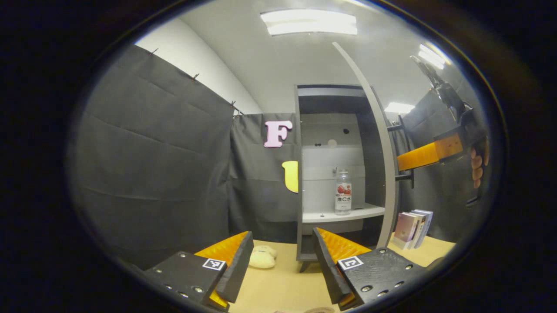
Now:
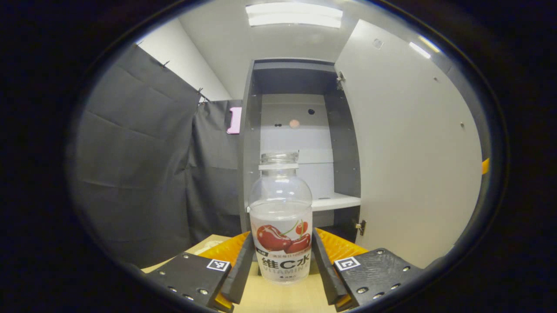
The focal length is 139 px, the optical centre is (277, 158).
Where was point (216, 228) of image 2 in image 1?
hidden
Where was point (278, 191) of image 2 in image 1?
moved
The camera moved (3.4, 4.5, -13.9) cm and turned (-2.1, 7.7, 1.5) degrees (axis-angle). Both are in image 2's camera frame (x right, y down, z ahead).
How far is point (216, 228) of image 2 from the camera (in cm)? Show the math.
In image 1: hidden, so can't triangulate
Estimated depth ≈ 86.1 cm
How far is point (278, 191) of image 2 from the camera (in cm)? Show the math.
In image 1: it moved, so can't triangulate
Estimated depth ≈ 11.3 cm
